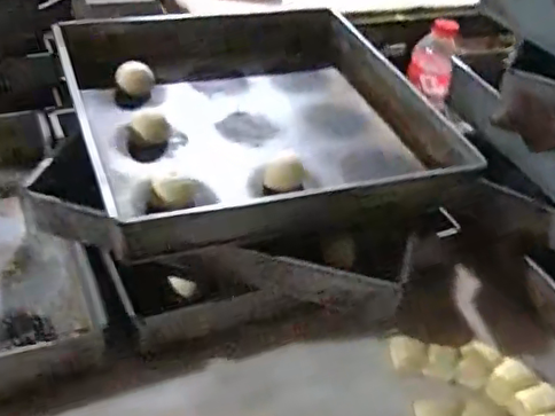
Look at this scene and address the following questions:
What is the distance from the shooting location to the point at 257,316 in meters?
0.691

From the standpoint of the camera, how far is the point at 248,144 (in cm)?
80.9

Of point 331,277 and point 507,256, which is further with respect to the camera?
point 507,256

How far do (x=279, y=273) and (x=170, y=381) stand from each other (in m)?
0.164

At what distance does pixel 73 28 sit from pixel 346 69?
0.386 meters

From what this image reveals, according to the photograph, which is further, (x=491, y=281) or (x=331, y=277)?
(x=491, y=281)

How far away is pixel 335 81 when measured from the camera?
0.928 metres

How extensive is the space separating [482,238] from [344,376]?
257mm

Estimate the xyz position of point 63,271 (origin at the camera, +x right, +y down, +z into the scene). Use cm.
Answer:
(-26.0, 7.7, 79.3)

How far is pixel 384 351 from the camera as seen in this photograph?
726mm

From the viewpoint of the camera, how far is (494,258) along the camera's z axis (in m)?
0.825

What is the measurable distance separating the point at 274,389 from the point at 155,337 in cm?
13.8

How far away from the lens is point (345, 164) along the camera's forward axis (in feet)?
2.549

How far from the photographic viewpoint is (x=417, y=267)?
850 millimetres

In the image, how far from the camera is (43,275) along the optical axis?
0.784m

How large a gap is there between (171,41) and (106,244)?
1.197 feet

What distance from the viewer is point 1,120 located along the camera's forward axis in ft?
2.975

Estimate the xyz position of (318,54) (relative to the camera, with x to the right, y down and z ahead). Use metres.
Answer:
(0.059, -0.223, 0.961)

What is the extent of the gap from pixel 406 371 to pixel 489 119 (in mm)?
303

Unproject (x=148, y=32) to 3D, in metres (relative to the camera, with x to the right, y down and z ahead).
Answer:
(-0.185, -0.250, 0.940)

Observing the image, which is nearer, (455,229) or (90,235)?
(90,235)
